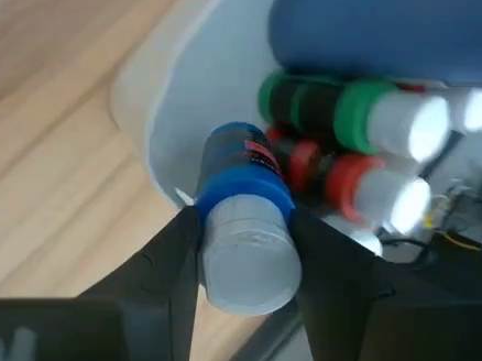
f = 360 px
Q: Would you say the white cap at pixel (x=250, y=262) is less than 4.6 cm from the gripper's fingertips? Yes or no?
A: Yes
